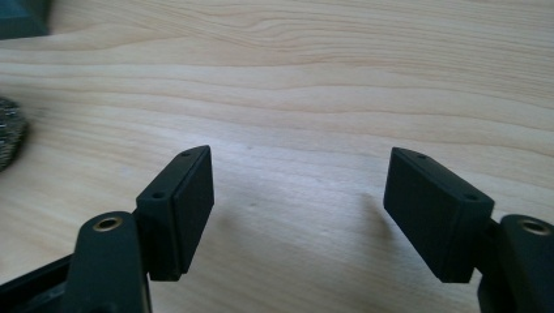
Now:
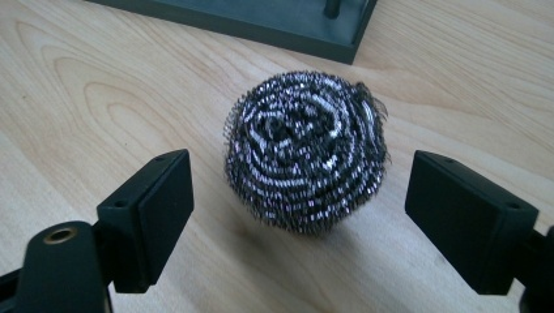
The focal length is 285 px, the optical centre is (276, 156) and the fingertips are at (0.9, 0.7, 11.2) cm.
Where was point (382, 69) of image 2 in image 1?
[82, 29]
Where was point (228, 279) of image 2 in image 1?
out of view
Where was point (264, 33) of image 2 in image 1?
out of view
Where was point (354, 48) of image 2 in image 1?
[38, 17]
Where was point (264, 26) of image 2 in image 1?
out of view
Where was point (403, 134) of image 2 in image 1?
[97, 77]
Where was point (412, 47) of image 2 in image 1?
[115, 2]
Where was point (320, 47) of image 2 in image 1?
[7, 29]
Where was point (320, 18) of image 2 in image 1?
out of view
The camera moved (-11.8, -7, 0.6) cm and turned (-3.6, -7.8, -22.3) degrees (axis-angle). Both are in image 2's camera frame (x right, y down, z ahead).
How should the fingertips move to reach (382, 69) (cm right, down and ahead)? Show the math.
Match in image 1: (82, 29)
Lens distortion: small
With the camera's turn undone = (82, 29) rotated by (3.6, 7.8, 22.3) degrees = (190, -39)
Disparity in x = 190 - 382 = -192 px
Pixels from centre = 190 - 276 = -86 px
Depth = (focal length * move right - pixels from centre * move ahead) / disparity = (285 * (-11.8) - (-86) * 0.6) / (-192) = (-3363 - (-51.6)) / (-192) = -3311.4 / (-192) = 17.2 cm
Right of the camera = (x - centre x) * depth / focal length = (382 - 276) * 17.2 / 285 = 6.4 cm
Down from the camera = (y - centre y) * depth / focal length = (69 - 156) * 17.2 / 285 = -5.3 cm
Offset = (right, down, depth) - fingertips = (6.4, -5.3, 17.2) - (0.9, 0.7, 11.2) = (5.5, -6.0, 6.0) cm
Between the fingers? no
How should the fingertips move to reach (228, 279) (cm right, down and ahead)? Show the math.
Match in image 1: out of view, so can't triangulate
Depth by eye ~ 12.0 cm
Right of the camera = (x - centre x) * depth / focal length = (228 - 276) * 12.0 / 285 = -2.0 cm
Down from the camera = (y - centre y) * depth / focal length = (279 - 156) * 12.0 / 285 = 5.2 cm
Offset = (right, down, depth) - fingertips = (-2.0, 5.2, 12.0) - (0.9, 0.7, 11.2) = (-2.9, 4.5, 0.8) cm
Between the fingers? no
